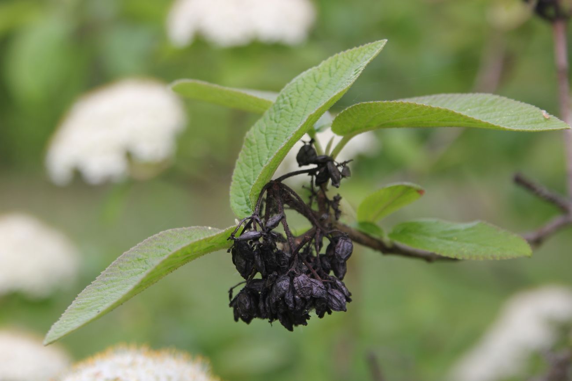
The width across the branch @ (389, 246) works out to 4 millimeters.
